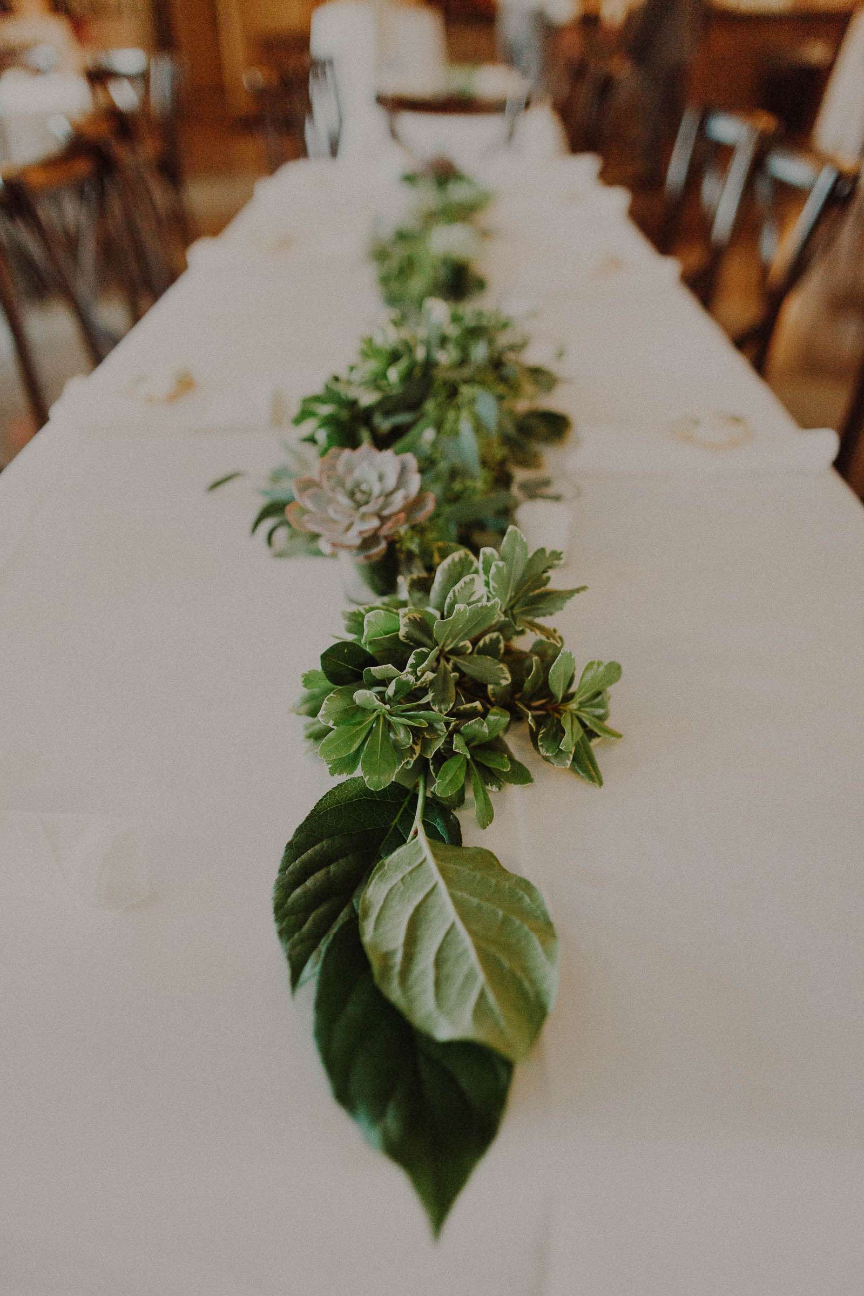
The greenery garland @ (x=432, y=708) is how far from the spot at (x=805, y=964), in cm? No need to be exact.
around 24 centimeters
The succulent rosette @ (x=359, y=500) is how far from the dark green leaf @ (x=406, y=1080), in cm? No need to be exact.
around 36 centimeters
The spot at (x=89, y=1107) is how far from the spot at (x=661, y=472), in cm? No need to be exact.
around 69 centimeters
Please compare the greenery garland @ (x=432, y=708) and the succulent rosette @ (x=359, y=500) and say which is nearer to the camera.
the greenery garland
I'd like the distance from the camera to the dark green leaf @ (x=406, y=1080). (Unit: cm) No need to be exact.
around 45 centimeters
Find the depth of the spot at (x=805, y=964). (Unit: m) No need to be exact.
around 0.52 meters
